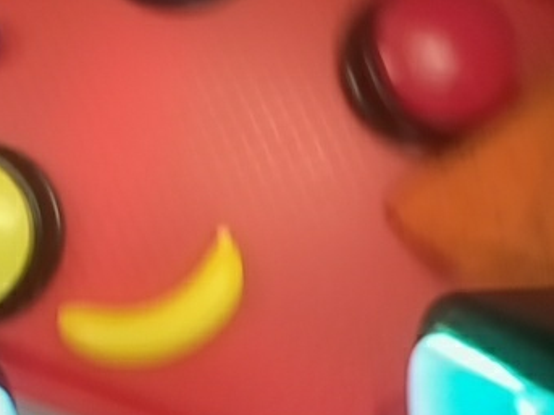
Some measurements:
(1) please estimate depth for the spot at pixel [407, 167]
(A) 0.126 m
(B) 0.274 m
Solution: (B)
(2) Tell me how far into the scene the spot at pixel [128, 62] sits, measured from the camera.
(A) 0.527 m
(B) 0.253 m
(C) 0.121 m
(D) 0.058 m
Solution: (B)
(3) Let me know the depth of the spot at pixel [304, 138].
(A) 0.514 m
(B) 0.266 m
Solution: (B)
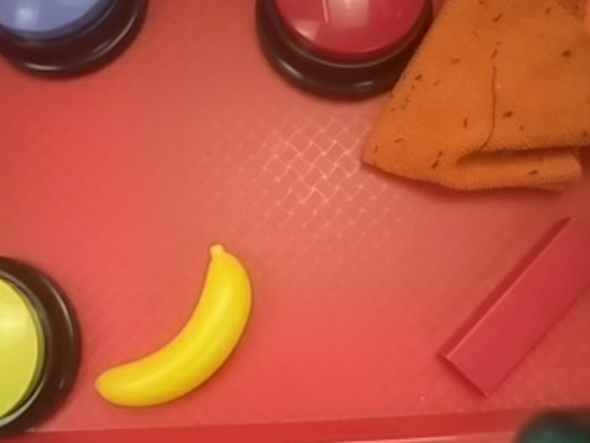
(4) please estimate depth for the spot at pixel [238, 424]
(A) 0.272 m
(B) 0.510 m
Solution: (A)
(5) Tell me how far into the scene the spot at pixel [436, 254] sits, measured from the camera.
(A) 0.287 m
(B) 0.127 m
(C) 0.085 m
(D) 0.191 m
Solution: (A)
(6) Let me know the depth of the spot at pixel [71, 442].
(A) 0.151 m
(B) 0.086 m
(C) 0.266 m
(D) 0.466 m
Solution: (C)
